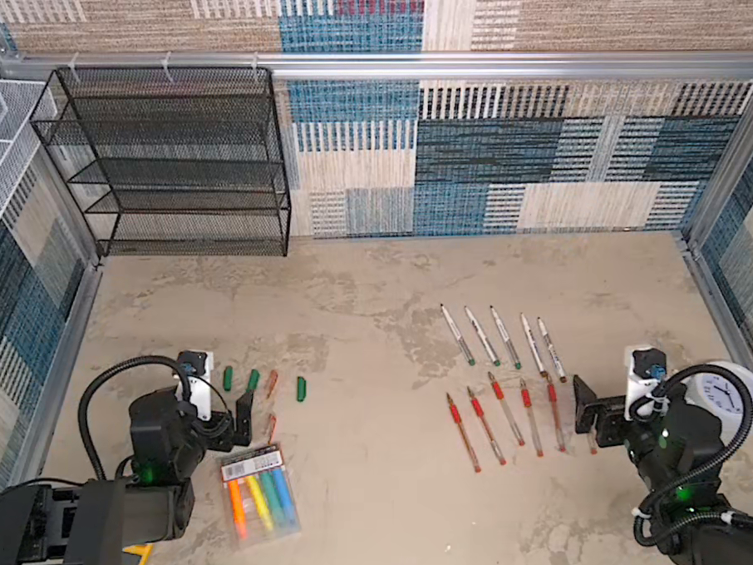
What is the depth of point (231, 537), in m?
0.864
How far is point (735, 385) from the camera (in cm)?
66.7
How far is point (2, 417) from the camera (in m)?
0.962
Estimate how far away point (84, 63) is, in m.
0.939
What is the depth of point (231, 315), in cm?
112.2
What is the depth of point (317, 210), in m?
1.208
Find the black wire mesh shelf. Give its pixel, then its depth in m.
(200, 146), 1.103 m
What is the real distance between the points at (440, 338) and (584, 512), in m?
0.351
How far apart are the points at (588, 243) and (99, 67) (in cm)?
90.2
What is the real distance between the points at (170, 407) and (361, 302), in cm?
46.5
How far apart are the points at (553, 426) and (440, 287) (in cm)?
32.5
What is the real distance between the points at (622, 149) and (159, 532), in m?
0.957
